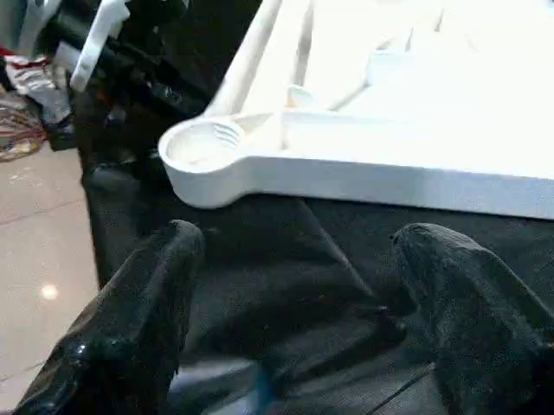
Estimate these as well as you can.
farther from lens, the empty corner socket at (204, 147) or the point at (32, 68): The point at (32, 68)
